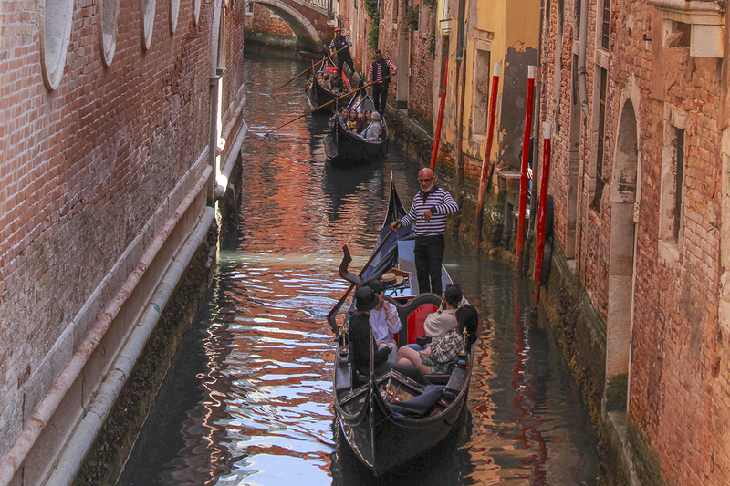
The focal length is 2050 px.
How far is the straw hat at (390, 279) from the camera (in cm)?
1463.3
